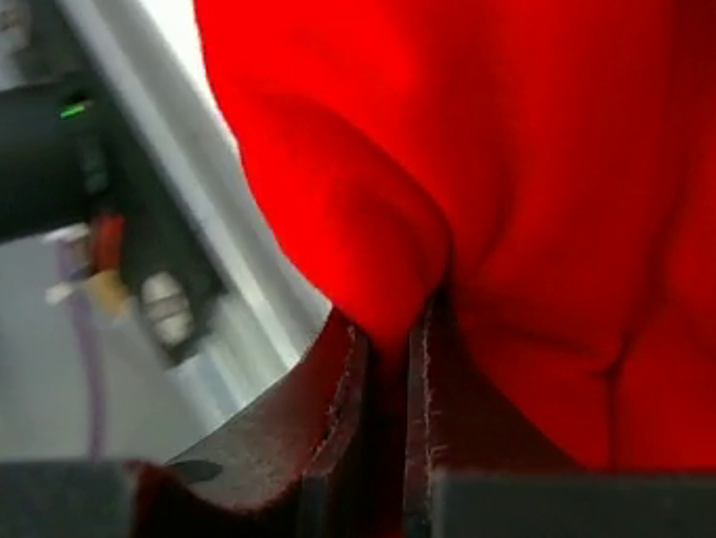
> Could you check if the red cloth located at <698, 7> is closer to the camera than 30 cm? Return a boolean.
true
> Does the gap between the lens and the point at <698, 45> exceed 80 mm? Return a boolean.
true
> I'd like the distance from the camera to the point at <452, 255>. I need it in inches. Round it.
It's roughly 5 in from the lens.
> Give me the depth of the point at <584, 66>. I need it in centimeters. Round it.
It's roughly 12 cm from the lens.
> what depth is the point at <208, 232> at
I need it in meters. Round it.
0.32 m from the camera.
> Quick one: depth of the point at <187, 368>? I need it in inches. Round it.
I'd say 15 in.
